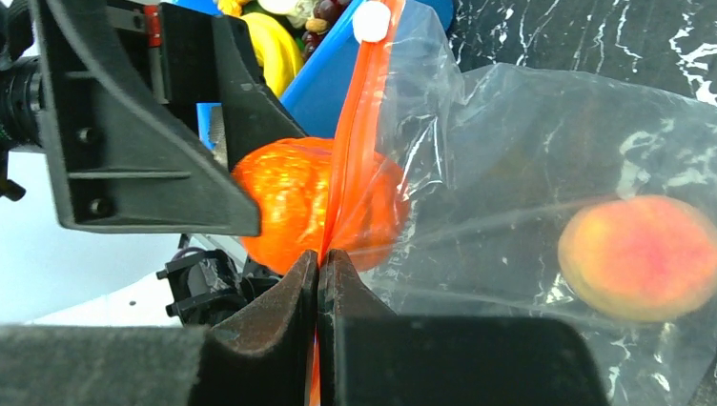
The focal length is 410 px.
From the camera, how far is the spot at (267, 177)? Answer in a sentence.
It's 6.4 inches away.
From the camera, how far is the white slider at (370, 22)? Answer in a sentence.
It's 5.9 inches away.
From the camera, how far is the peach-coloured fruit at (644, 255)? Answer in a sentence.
It's 10.9 inches away.
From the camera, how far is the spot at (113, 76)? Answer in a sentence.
It's 5.9 inches away.
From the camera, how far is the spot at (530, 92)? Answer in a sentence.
It's 13.3 inches away.
